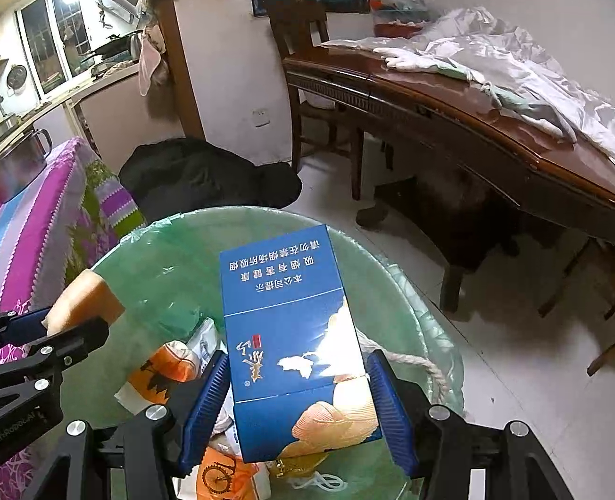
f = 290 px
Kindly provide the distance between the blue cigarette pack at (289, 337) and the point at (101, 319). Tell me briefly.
It comes to 11.2 cm.
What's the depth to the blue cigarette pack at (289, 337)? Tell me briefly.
Depth: 11.4 cm.
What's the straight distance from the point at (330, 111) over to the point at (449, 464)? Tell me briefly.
Roughly 126.2 cm.
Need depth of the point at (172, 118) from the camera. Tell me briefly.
It's roughly 137.9 cm from the lens.
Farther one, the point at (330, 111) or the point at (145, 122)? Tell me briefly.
The point at (145, 122), I'd say.
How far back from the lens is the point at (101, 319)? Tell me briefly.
I'd say 13.2 cm.
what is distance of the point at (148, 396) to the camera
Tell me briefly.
19.1 cm.
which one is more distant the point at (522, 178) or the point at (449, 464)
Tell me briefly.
The point at (522, 178) is deeper.
